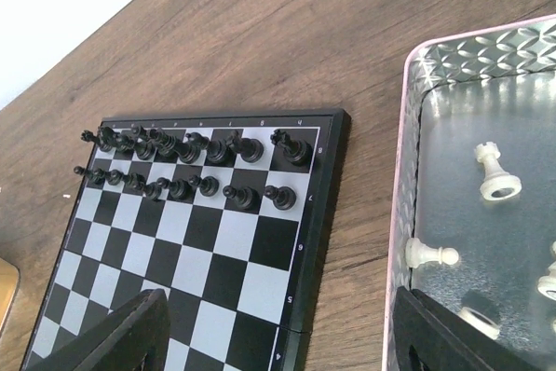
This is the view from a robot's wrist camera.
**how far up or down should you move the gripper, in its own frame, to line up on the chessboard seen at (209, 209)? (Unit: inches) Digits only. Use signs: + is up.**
-2.5

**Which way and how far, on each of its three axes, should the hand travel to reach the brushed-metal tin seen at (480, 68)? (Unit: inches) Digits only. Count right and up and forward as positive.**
4.3, 1.7, 5.3

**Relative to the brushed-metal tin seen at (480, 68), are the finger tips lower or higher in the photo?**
lower

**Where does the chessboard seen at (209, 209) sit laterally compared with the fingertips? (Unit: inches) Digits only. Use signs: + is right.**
-2.1

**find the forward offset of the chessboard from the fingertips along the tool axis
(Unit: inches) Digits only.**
6.5

